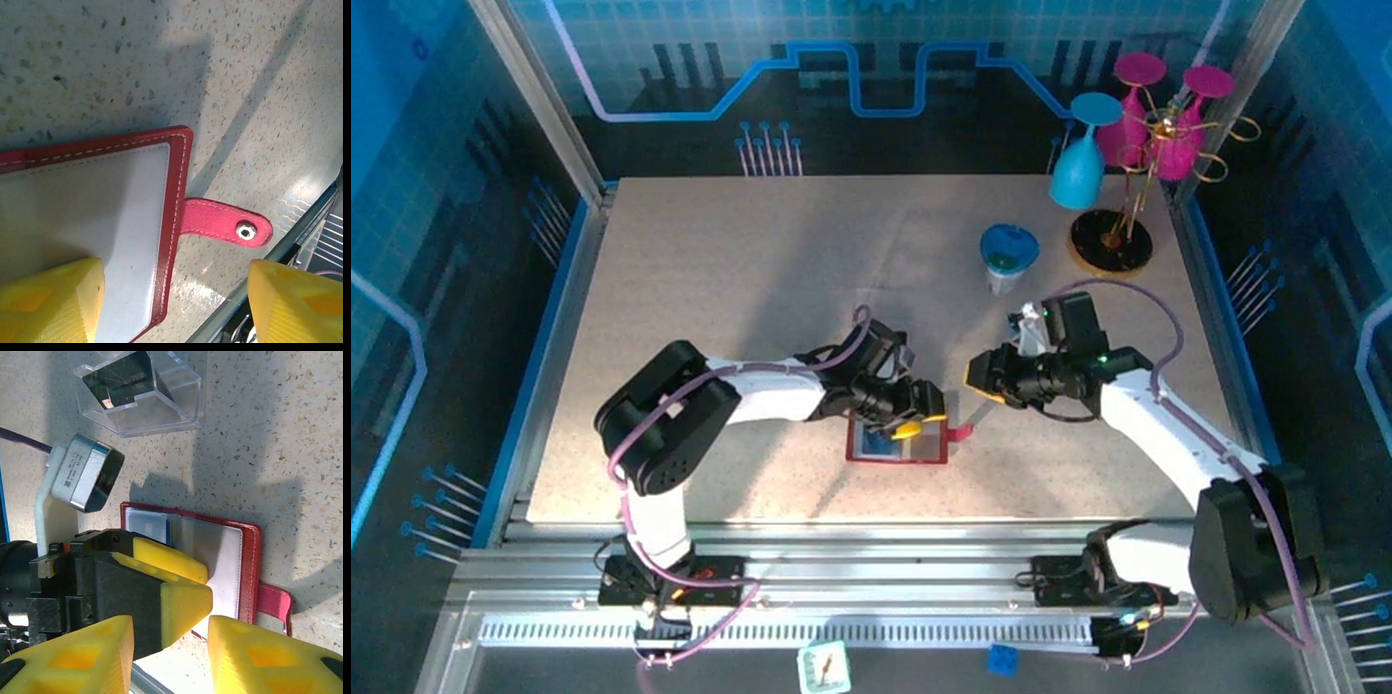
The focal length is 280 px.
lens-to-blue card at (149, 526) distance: 251 mm
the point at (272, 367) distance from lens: 167 mm
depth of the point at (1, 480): 672 mm
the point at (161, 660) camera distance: 287 mm
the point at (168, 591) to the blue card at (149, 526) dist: 117 mm
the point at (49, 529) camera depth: 163 mm
